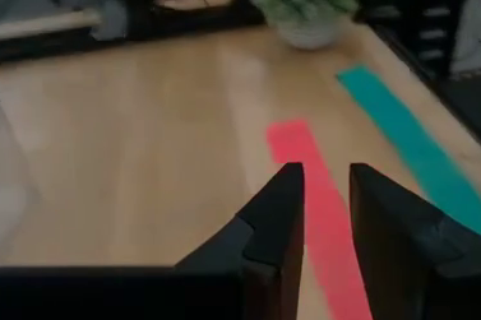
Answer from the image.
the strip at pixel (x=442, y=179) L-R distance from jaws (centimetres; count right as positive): +13.4
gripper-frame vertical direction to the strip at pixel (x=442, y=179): down
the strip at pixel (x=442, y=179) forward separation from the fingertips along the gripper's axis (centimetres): 24.9
